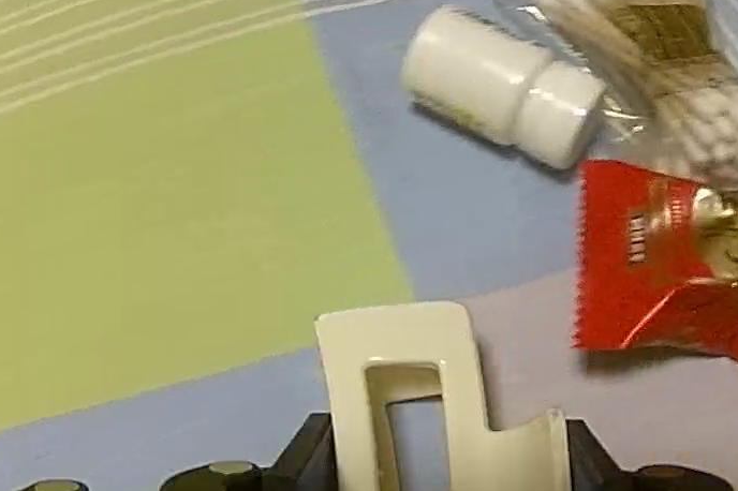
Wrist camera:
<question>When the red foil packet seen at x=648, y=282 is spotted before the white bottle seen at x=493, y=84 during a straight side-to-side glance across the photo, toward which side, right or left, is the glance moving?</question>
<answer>left</answer>
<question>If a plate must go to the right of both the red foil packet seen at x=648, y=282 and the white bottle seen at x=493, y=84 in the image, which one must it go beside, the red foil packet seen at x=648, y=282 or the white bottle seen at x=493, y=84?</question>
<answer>the red foil packet</answer>
